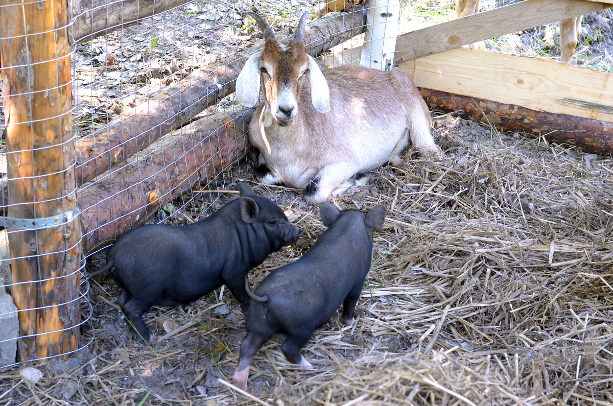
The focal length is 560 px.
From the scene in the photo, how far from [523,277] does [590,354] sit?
2.54 ft

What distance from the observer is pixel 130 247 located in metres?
2.94

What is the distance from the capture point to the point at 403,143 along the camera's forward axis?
5539 millimetres

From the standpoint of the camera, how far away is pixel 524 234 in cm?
411

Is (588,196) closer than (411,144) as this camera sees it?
Yes

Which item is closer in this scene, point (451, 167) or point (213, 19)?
point (451, 167)

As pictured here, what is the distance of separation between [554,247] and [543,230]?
43 centimetres

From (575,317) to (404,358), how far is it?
4.07ft

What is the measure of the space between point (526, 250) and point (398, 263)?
0.87 metres

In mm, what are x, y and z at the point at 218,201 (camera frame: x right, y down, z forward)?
(-675, -12, 4340)

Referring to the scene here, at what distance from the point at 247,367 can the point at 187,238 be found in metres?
0.78

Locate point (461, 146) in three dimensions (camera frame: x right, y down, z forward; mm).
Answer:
(1481, -544, 5398)

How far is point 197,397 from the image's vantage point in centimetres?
277

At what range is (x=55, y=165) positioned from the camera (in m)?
2.59

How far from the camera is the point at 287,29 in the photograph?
5.81 meters

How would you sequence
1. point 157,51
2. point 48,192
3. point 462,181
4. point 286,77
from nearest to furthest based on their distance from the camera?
point 48,192 < point 286,77 < point 462,181 < point 157,51

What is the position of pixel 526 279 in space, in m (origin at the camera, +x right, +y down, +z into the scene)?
(1.40, 0.48, 3.57)

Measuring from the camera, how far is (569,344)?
310 cm

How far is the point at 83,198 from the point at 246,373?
1.47 meters

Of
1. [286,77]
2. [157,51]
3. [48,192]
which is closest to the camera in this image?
[48,192]

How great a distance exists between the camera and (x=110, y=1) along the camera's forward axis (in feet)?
10.3

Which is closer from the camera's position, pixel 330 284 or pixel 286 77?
pixel 330 284

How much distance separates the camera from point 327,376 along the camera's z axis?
2.74 meters
